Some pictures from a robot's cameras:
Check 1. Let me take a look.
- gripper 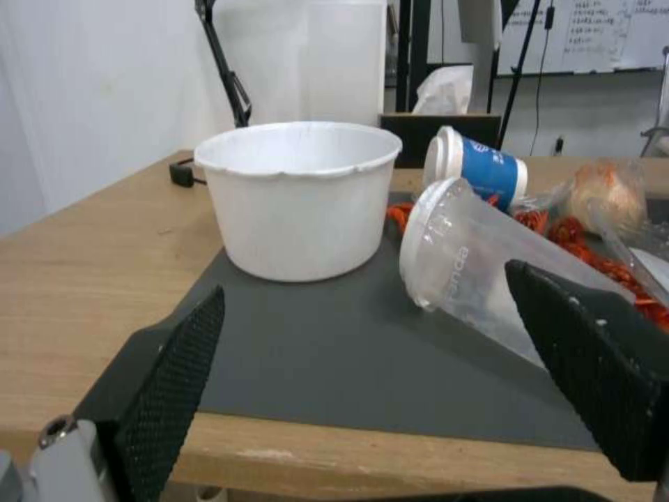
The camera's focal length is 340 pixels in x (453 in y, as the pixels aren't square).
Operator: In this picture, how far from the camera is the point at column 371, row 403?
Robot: 225 mm or so.
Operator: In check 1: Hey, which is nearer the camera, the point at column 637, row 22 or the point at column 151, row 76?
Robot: That would be the point at column 151, row 76.
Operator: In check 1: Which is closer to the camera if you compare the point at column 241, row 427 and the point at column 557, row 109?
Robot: It's the point at column 241, row 427.
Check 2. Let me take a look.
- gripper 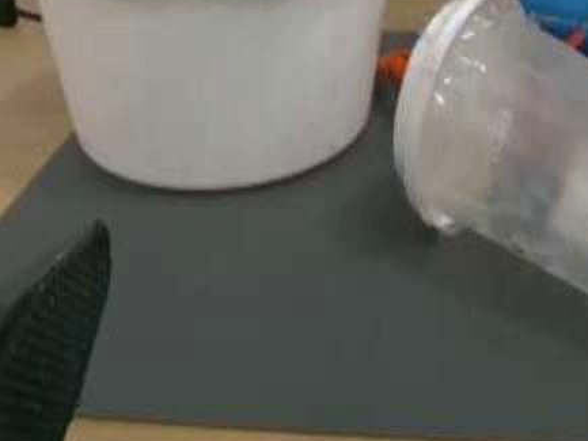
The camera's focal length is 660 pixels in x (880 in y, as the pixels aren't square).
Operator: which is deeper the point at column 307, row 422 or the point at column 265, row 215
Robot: The point at column 265, row 215 lies farther out.
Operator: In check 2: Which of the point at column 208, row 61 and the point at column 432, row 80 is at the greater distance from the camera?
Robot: The point at column 208, row 61, by depth.
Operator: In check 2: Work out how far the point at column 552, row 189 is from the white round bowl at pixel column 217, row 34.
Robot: Around 157 mm.
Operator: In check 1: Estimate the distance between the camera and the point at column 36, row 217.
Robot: Approximately 862 mm.
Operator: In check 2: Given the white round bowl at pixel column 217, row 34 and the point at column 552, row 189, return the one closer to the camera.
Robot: The point at column 552, row 189 is nearer the lens.
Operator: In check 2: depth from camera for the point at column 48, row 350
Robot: Approximately 101 mm.
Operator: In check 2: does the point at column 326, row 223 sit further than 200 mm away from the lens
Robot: yes
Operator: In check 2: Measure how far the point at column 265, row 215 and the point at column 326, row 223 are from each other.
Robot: It comes to 32 mm.
